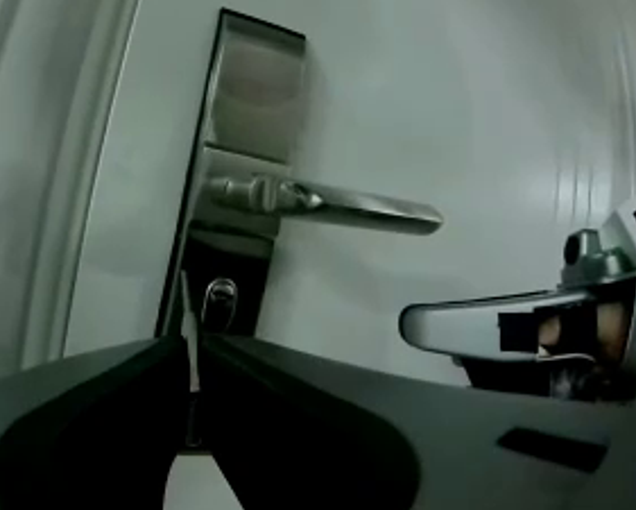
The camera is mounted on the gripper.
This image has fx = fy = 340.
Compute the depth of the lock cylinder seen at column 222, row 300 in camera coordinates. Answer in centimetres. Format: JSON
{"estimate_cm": 22.0}
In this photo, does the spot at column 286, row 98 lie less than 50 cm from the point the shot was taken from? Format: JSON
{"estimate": true}
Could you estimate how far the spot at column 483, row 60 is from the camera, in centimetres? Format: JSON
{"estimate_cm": 35.1}
